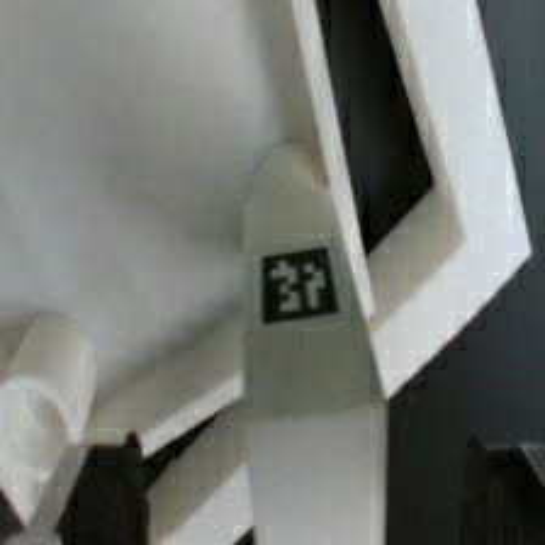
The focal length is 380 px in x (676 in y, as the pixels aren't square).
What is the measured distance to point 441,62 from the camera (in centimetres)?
12.3

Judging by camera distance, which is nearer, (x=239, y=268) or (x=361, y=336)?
(x=361, y=336)

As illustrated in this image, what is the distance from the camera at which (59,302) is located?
0.562ft

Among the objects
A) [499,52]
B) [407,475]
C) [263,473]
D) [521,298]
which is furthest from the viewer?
[407,475]

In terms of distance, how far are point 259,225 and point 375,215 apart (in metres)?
0.065

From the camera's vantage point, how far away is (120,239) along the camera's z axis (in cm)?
16.5

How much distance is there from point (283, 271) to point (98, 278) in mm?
100

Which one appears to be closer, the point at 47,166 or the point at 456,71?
the point at 456,71

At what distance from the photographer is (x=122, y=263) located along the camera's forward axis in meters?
0.168

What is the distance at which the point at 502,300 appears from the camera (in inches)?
7.27

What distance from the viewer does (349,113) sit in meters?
0.155

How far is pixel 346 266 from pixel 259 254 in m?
0.027

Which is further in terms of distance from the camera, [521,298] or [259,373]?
[521,298]

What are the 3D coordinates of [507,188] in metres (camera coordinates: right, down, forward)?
(0.082, -0.016, 0.137)

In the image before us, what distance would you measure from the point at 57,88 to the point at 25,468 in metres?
0.090

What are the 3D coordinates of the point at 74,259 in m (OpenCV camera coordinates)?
(-0.087, -0.002, 0.166)

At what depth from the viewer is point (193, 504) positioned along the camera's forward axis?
178 millimetres

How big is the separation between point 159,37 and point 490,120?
0.118 metres

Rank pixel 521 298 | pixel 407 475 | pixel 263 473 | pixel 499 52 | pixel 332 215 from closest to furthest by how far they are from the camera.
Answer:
1. pixel 263 473
2. pixel 332 215
3. pixel 499 52
4. pixel 521 298
5. pixel 407 475

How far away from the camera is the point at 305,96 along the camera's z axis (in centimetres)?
15.1

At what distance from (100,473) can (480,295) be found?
5.38 inches

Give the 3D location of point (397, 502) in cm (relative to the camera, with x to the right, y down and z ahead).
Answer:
(6.9, 7.5, 22.0)

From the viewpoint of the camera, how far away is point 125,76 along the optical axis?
0.480 feet
